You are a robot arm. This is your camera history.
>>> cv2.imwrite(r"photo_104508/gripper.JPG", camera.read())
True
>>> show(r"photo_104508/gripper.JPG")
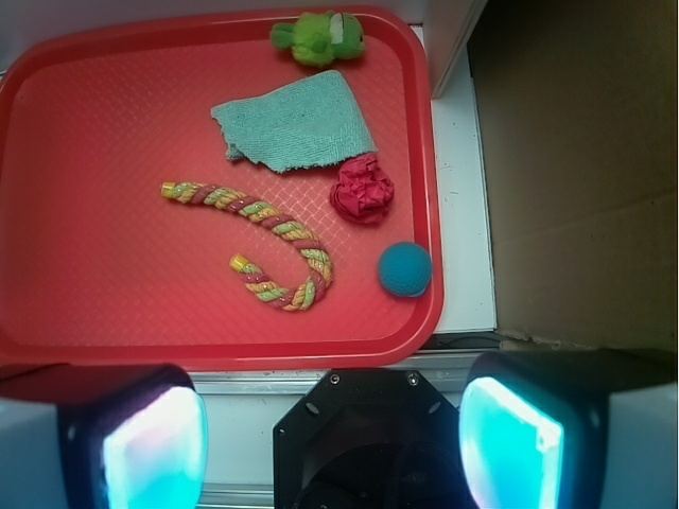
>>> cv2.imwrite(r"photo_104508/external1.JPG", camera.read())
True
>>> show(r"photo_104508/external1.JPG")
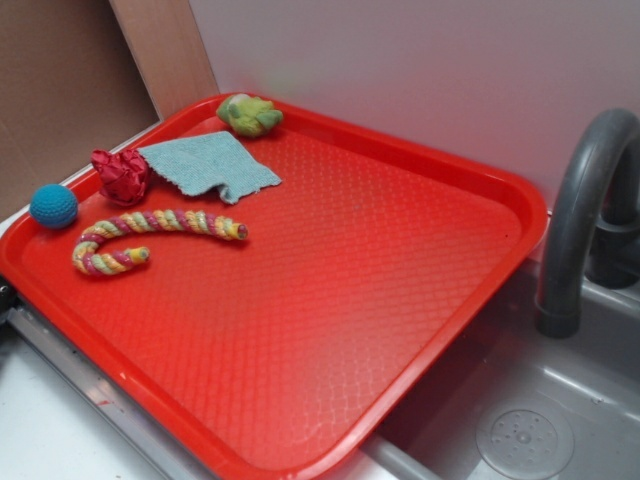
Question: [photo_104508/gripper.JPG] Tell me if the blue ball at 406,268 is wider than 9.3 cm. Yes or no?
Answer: no

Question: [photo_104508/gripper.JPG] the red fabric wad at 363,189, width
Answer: about 4.8 cm

